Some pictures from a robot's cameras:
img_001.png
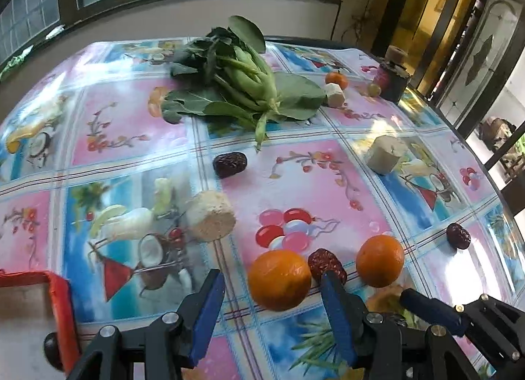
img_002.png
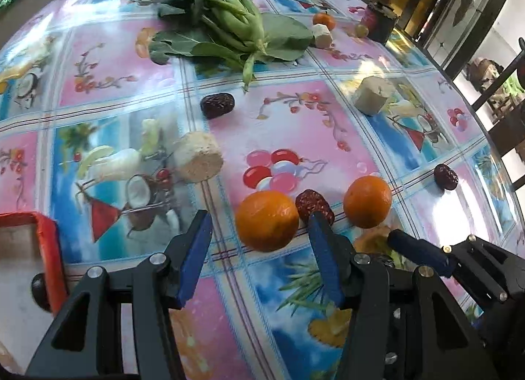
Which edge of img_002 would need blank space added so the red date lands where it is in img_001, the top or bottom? Top.
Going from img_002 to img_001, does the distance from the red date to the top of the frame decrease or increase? Increase.
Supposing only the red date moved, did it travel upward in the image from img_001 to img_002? Yes.
